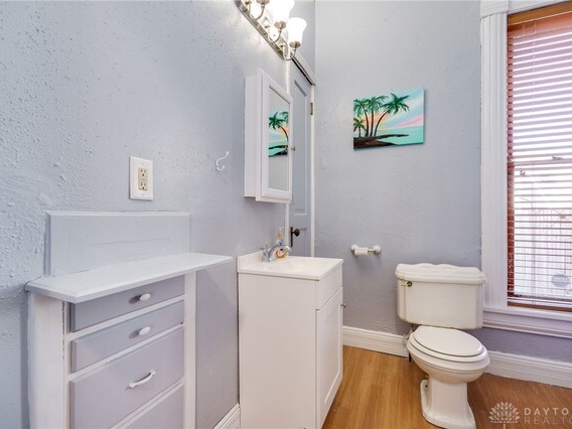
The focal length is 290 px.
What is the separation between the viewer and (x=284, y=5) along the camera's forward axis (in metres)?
1.47

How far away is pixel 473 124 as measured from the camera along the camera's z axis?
195 cm

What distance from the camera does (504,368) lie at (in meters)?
1.88

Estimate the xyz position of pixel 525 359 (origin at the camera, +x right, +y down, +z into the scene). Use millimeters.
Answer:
(1502, 908, 1847)

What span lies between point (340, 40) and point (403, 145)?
99 cm

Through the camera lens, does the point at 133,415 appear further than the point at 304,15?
No

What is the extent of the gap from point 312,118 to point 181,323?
190cm

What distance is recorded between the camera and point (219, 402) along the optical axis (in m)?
1.23

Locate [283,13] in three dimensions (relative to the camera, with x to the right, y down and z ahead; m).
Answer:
(-0.01, -1.03, 1.48)

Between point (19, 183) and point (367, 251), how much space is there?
77.7 inches

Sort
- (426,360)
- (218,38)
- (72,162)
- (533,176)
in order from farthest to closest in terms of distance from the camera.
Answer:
(533,176), (426,360), (218,38), (72,162)

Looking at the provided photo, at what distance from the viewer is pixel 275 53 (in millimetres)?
1712

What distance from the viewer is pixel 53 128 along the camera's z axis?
0.67 metres

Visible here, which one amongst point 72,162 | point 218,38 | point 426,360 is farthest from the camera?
point 426,360

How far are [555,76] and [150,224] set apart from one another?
8.00 ft

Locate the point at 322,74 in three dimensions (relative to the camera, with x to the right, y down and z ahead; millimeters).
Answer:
(296, -1143, 2344)

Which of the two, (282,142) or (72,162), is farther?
(282,142)

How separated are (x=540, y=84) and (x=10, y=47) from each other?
255cm

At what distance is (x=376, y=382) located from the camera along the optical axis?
1.81 meters

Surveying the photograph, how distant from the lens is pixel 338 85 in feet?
7.53

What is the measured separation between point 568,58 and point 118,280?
2626 millimetres

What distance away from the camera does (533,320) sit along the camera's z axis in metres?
1.82

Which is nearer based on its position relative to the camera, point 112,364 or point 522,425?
point 112,364
